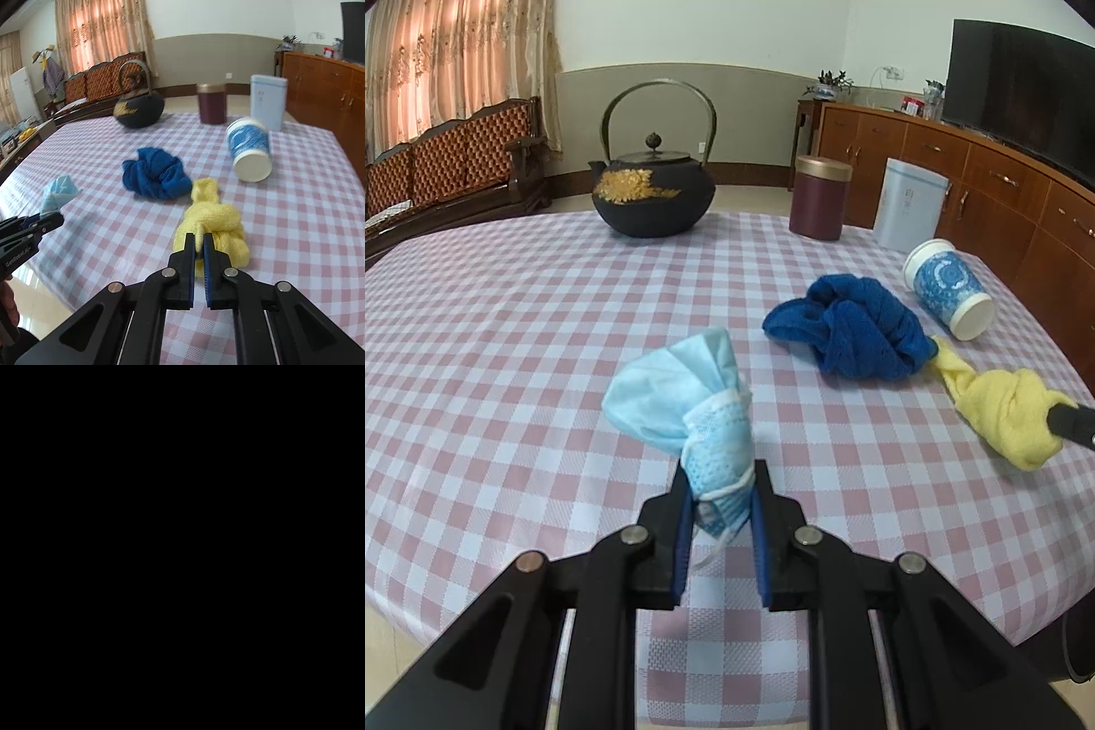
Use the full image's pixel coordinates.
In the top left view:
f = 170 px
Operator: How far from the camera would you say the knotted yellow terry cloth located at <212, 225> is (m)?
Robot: approximately 0.140 m
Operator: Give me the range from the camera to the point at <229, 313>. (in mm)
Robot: approximately 115 mm
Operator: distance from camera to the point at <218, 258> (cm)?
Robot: approximately 9.1 cm
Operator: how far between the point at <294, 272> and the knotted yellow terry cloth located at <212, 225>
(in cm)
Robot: approximately 10.1 cm
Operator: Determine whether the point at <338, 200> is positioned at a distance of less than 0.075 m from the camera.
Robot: no
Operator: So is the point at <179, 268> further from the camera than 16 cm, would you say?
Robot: no
